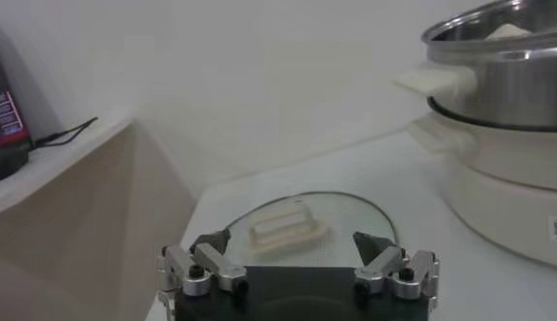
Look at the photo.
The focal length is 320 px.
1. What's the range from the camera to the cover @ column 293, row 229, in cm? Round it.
40 centimeters
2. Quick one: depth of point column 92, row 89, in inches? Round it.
25 inches
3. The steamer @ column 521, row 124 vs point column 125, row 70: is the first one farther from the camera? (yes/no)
no
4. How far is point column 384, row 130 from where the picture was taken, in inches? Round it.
26 inches
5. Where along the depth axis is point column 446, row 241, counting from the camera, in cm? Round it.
36 centimeters
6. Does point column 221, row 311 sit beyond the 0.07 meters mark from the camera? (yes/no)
yes
